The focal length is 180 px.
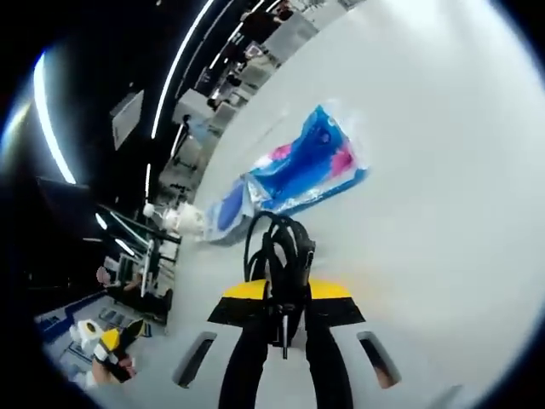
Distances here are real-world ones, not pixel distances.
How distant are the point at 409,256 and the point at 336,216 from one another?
7.0 centimetres

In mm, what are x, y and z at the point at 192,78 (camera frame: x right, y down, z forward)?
(-2733, -3657, 4065)

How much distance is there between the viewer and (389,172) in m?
0.117

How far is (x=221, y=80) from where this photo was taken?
9.382 ft

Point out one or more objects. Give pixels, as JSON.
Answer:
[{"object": "white bench", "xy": [443, 170]}, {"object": "coiled black cable", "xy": [279, 256]}]

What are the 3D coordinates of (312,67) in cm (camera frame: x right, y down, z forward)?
(7.3, -31.9, 34.9)

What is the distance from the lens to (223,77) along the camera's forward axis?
2848mm

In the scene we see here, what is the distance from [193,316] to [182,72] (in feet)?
19.095

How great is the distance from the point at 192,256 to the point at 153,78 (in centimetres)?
457.9

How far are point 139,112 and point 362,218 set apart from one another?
4133mm

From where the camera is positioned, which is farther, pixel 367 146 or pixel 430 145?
pixel 367 146

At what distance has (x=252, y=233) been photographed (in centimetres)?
24.1

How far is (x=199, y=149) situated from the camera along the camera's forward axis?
14.676 ft

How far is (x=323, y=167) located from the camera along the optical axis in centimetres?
17.4

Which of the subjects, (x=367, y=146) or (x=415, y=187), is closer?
(x=415, y=187)

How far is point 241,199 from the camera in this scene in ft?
0.921

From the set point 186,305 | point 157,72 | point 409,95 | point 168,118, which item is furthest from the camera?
point 168,118

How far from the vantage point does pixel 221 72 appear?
9.158 feet
